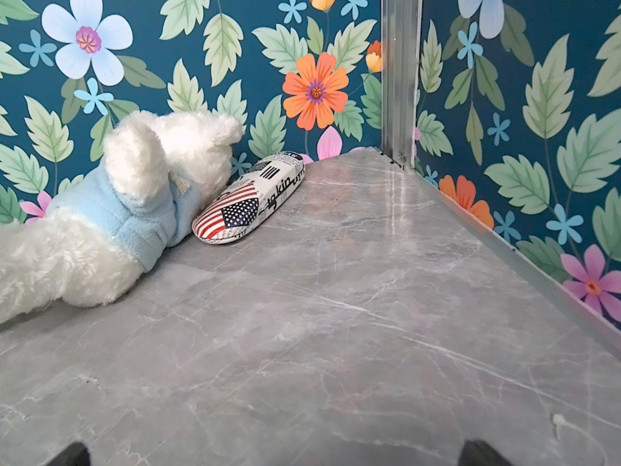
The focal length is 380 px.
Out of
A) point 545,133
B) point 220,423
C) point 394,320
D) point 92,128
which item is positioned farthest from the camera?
point 92,128

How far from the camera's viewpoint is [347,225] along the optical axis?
0.378 m

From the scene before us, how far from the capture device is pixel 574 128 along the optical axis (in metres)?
0.300

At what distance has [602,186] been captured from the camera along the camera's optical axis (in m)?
0.286

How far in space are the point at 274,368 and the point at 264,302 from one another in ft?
0.196

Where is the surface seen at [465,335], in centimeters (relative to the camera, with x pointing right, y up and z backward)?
(10.0, -6.3, -26.0)

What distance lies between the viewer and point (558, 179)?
318mm

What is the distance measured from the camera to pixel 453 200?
433mm

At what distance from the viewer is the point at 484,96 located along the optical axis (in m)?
0.376

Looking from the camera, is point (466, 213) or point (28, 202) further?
point (28, 202)

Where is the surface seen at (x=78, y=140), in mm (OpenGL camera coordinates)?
(-275, 103, -416)

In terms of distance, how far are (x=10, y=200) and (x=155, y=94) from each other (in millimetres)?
216

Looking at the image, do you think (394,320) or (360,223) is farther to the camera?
(360,223)

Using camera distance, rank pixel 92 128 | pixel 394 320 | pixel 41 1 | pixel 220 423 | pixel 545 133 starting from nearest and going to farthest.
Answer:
pixel 220 423 < pixel 394 320 < pixel 545 133 < pixel 41 1 < pixel 92 128

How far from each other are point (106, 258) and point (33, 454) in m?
0.126

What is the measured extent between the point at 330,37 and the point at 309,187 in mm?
171

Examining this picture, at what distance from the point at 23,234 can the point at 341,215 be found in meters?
0.275

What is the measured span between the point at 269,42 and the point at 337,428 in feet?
1.283

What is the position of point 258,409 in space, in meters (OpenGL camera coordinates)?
(-0.032, -0.101, -0.223)

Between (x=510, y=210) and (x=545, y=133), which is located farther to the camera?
(x=510, y=210)

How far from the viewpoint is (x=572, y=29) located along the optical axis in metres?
0.289

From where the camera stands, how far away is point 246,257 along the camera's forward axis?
0.346 meters

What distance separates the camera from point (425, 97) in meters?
0.456
